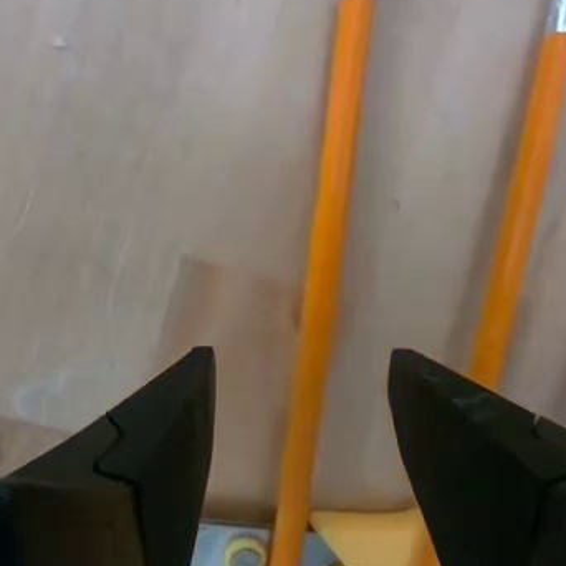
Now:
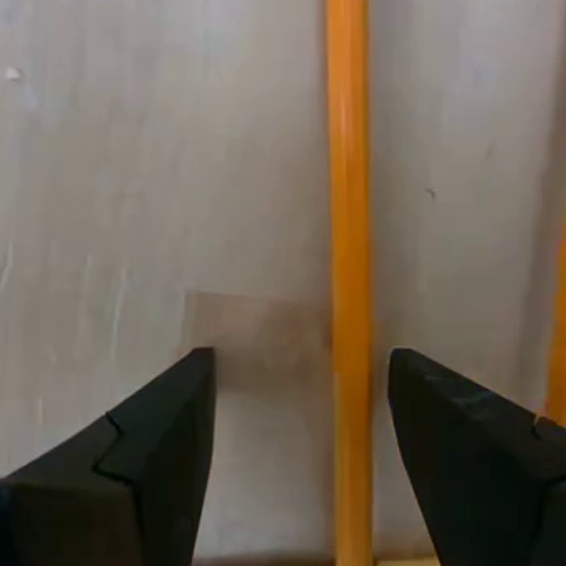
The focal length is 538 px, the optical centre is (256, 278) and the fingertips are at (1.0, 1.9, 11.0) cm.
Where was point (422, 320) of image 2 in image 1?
[376, 307]
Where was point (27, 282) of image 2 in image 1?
[40, 228]
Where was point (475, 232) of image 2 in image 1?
[427, 241]
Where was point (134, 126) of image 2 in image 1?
[157, 107]
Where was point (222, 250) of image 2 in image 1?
[218, 226]
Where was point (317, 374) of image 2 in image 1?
[282, 345]
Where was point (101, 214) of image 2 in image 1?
[118, 176]
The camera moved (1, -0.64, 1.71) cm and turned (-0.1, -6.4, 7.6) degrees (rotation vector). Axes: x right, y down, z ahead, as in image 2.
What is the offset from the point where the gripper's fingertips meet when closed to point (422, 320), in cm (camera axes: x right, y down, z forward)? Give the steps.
In image 1: (376, 307)
Lens distortion: small
Corrected for the turn = (376, 307) rotated by (0.1, 6.4, -7.6) degrees = (444, 286)
Parallax in y = 286 − 320 = -34 px
Pixels from centre = 286 − 278 = 8 px
Depth = (focal length × move down − pixels from centre × move ahead) ÷ parallax = (538 × (-0.64) − 8 × 1.71) ÷ (-34) = (-344.32 − 13.68) ÷ (-34) = -358 ÷ (-34) = 10.5 cm
Right of the camera = (x − centre x) × depth ÷ focal length = (422 − 256) × 10.5 ÷ 538 = 3.2 cm
Down from the camera = (y − centre y) × depth ÷ focal length = (320 − 278) × 10.5 ÷ 538 = 0.8 cm
From the fingertips = (right, down, depth) − fingertips = (3.2, 0.8, 10.5) − (1.0, 1.9, 11.0) = (2.2, -1.1, -0.5) cm
Is that point where the fingertips would close? maybe
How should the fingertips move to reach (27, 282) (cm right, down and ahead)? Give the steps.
In image 1: (40, 228)
Lens distortion: small
Corrected for the turn = (40, 228) rotated by (0.1, 6.4, -7.6) degrees = (102, 253)
Parallax in x = 102 − 27 = 75 px
Pixels from centre = 102 − 256 = -154 px
Depth = (focal length × move right − pixels from centre × move ahead) ÷ parallax = (538 × 1 − (-154) × 1.71) ÷ 75 = (538 − (-263.34)) ÷ 75 = 801.34 ÷ 75 = 10.7 cm
Right of the camera = (x − centre x) × depth ÷ focal length = (27 − 256) × 10.7 ÷ 538 = -4.6 cm
Down from the camera = (y − centre y) × depth ÷ focal length = (282 − 278) × 10.7 ÷ 538 = 0.1 cm
From the fingertips = (right, down, depth) − fingertips = (-4.6, 0.1, 10.7) − (1.0, 1.9, 11.0) = (-5.6, -1.8, -0.3) cm
Is that point where the fingertips would close? no
